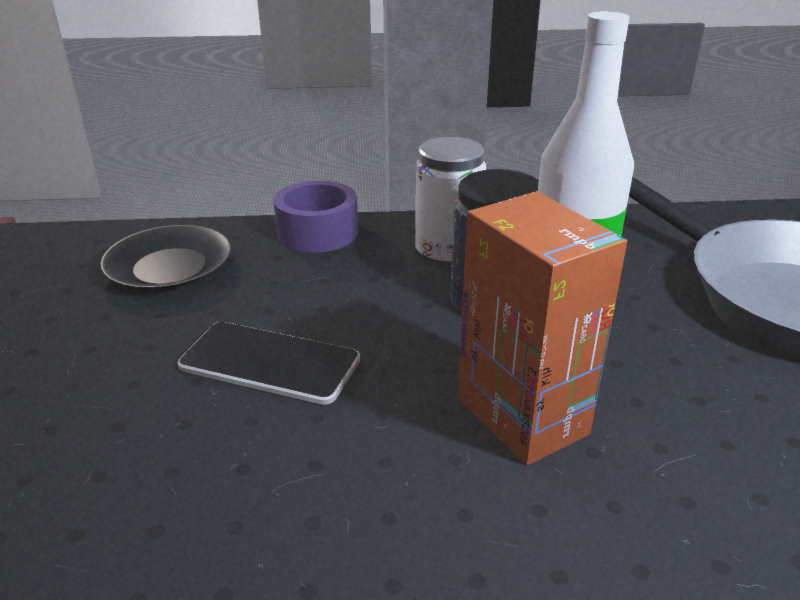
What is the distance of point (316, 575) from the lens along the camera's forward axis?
0.48m

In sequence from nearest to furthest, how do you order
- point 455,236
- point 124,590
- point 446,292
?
point 124,590 → point 455,236 → point 446,292

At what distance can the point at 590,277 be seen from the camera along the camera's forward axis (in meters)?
0.49

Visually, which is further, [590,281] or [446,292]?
[446,292]

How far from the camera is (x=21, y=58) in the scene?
2442mm

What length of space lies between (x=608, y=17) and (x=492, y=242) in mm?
192

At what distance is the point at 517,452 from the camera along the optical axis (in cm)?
56.8

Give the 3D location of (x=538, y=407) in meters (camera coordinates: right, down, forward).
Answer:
(0.103, 0.080, 0.532)

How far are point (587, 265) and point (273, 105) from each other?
341.9cm

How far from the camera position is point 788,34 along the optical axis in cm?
491.5

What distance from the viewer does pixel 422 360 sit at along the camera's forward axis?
0.68 metres

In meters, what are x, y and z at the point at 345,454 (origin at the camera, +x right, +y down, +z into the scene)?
(-0.044, 0.124, 0.574)

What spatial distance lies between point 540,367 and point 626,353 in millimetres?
210

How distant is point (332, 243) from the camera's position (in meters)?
0.85

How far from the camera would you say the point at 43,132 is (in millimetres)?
2584

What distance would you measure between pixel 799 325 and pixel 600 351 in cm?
30.3

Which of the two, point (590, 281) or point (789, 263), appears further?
point (789, 263)
